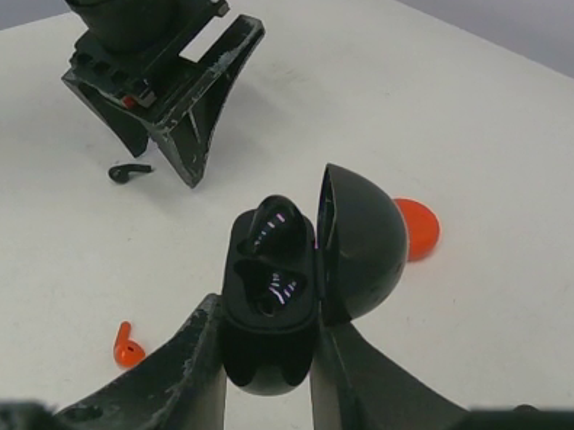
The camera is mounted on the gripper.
Input: is the spot at pixel [141, 48] more distant from the lens than the spot at pixel [147, 394]
Output: yes
Input: I want to know how far the spot at pixel [388, 416] is from the camera. Round it.
Output: 3 inches
Input: How far off is the spot at pixel [141, 48] from the spot at pixel [79, 208]? Round it.
Output: 5 inches
Input: Depth to the spot at pixel [189, 86], please. Round it.
Output: 14 inches
Input: How do the spot at pixel [147, 413] and the spot at pixel [180, 314] compare, which is closer to the camera?
Output: the spot at pixel [147, 413]
Input: what depth is the spot at pixel [79, 208] at
Round it.
Output: 16 inches
